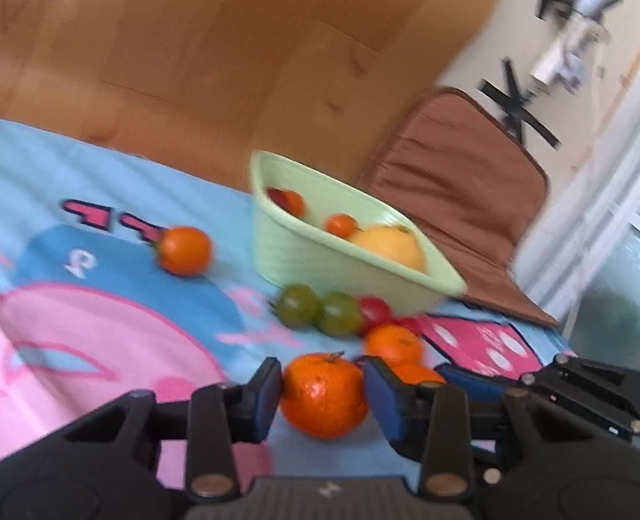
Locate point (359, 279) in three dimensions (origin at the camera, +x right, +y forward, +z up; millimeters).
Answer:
(26, 266, -13)

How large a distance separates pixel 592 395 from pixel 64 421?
0.739ft

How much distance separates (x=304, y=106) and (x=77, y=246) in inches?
12.44

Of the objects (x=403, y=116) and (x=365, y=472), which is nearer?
(x=365, y=472)

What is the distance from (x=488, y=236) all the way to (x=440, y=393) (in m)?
0.604

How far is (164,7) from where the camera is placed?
312 millimetres

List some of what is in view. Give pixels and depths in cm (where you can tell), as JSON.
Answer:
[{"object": "lone mandarin", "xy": [183, 249], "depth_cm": 21.7}, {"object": "yellow fruit", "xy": [390, 246]}, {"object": "pale green basket", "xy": [319, 249], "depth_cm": 24.9}, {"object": "red tomato", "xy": [375, 310], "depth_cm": 26.4}, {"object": "brown cushion", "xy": [468, 206], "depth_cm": 58.4}, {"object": "orange mandarin", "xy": [323, 396], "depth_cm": 14.1}]

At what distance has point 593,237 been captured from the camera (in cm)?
63.6

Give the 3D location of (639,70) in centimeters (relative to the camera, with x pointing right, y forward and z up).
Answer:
(64.9, 54.3, 39.8)

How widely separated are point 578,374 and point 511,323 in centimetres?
33.5

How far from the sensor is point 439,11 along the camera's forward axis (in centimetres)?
38.1

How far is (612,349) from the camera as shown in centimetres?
56.3

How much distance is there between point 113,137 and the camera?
1.162ft

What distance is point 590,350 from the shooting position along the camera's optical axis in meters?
0.602

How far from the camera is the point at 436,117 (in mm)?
482

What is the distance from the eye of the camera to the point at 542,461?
5.7cm

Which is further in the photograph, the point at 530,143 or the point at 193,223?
the point at 530,143
